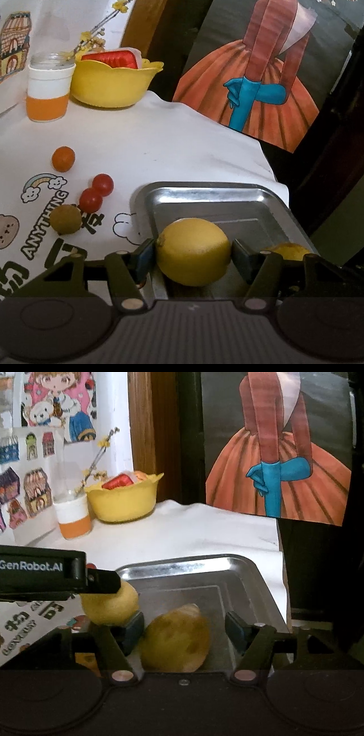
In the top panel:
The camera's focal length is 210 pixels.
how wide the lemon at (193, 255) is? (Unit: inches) roughly 2.0 inches
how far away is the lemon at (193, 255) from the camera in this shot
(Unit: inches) roughly 5.1 inches
